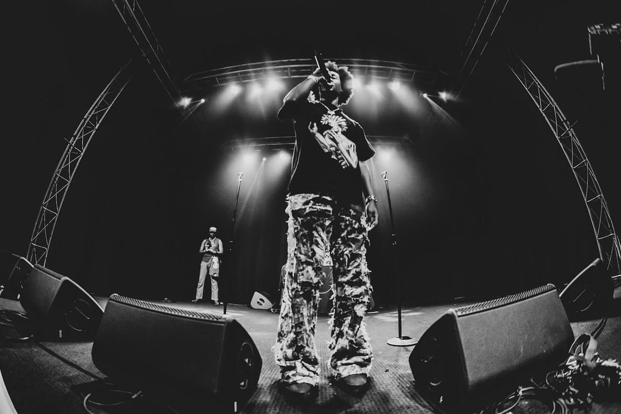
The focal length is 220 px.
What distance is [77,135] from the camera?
10.5 feet

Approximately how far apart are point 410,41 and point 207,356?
3.99m

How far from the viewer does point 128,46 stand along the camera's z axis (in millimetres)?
3162

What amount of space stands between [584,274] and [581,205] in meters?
2.46

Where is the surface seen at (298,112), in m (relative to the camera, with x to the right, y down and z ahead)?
(-0.06, -0.51, 1.21)

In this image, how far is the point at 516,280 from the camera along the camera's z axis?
12.8 ft

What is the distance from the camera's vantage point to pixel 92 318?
4.14ft

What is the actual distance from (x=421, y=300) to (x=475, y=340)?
5266 millimetres

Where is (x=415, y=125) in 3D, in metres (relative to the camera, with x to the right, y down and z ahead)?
(2.56, -2.00, 5.45)

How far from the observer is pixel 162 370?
652 millimetres

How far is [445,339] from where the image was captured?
64cm

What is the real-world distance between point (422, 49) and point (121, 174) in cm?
466

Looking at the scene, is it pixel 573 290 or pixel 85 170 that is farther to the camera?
pixel 85 170

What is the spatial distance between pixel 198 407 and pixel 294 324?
0.48 metres

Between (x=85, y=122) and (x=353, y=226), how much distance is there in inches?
164

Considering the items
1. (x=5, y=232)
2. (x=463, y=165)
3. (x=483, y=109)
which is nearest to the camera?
(x=5, y=232)

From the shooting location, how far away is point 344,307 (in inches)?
43.8

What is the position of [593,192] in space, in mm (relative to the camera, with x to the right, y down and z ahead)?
(3376, -168, 2674)

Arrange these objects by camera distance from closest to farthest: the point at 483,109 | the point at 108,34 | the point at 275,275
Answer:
the point at 108,34, the point at 483,109, the point at 275,275

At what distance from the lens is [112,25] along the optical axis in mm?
2938

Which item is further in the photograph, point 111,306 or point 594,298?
point 594,298

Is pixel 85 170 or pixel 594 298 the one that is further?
pixel 85 170

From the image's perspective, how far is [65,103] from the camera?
1967 millimetres
